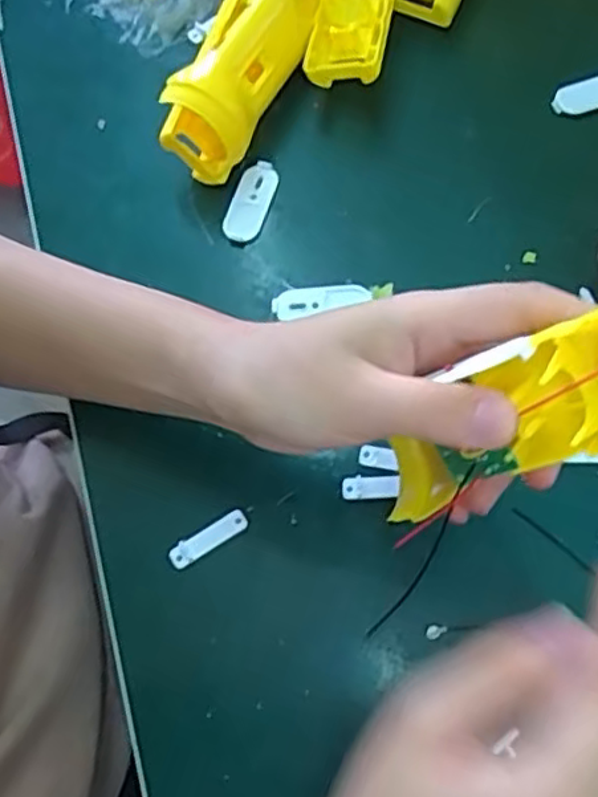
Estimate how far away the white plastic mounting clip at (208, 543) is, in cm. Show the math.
Opposite edges: (169, 562), (246, 516)
True size ≈ 4.1 cm
Size in the image = sqrt((246 - 169)^2 + (562 - 516)^2) = 90 px
Focal length ≈ 770 px
Depth = focal length * true size / size in the image = 770 * 4.1 / 90 = 35.1 cm
